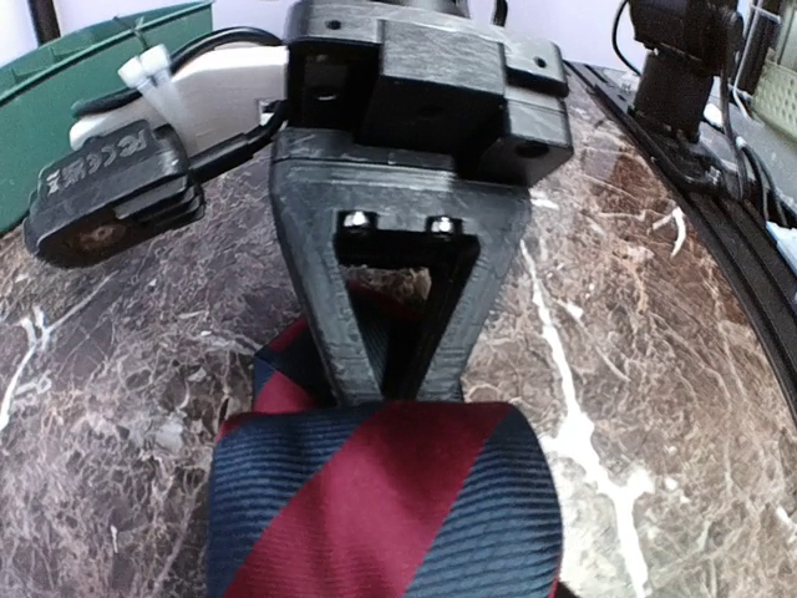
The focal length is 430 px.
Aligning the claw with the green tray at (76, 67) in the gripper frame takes 216 millimeters to the left and 148 millimeters up.
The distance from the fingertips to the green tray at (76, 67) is 323 millimeters.
